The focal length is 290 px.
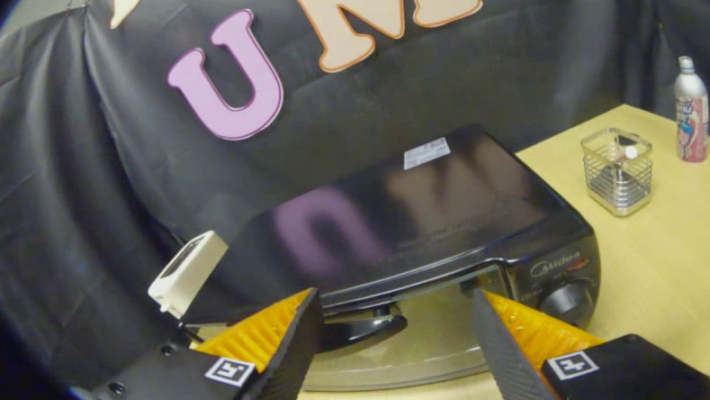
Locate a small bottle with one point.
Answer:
[690, 113]

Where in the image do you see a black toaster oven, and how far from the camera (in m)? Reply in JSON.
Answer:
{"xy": [430, 216], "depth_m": 0.194}

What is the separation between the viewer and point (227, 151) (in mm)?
697

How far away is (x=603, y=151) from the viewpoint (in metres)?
0.307

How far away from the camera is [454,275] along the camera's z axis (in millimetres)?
139

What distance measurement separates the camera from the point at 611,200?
0.303 m

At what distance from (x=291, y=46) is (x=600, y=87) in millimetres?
727

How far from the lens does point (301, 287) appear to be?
0.626 ft

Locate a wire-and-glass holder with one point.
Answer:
(617, 171)

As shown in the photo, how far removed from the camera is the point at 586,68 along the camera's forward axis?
0.453 m

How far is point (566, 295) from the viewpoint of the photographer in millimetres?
127

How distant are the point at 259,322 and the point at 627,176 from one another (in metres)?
0.457

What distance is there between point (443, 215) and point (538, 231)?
6.6 centimetres

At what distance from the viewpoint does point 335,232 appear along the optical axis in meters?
0.239

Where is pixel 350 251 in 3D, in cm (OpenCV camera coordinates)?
(-0.4, 4.1, 20.3)

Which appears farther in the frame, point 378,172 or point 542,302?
point 378,172

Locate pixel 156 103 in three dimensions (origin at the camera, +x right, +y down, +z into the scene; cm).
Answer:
(-57.0, -28.7, 64.1)

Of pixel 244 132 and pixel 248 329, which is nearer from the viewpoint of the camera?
pixel 248 329

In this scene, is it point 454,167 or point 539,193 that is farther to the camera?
point 454,167

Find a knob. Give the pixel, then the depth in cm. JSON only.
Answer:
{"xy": [570, 297], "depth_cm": 12.5}

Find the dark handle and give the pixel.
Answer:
(358, 329)

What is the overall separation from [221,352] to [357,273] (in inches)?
4.17
